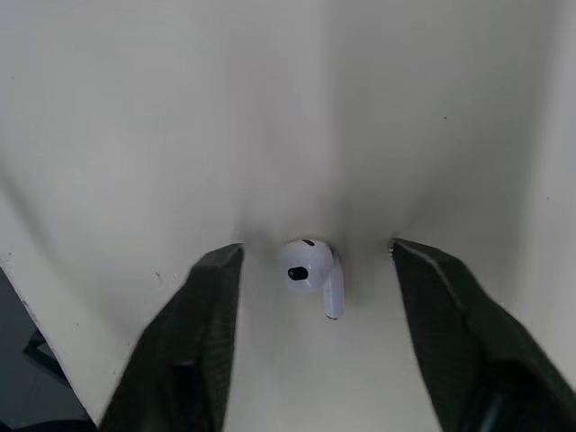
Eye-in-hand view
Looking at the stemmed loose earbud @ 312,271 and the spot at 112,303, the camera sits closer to the stemmed loose earbud @ 312,271.
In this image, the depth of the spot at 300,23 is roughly 7.8 centimetres.
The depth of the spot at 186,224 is 10.5 centimetres.
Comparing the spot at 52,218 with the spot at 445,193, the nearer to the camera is the spot at 445,193.
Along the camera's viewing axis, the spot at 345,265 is 10.3 centimetres out.
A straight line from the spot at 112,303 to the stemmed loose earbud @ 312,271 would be 7.6 centimetres long.
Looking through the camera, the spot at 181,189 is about 10.0 centimetres away.
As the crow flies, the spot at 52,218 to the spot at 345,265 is 9.4 centimetres.
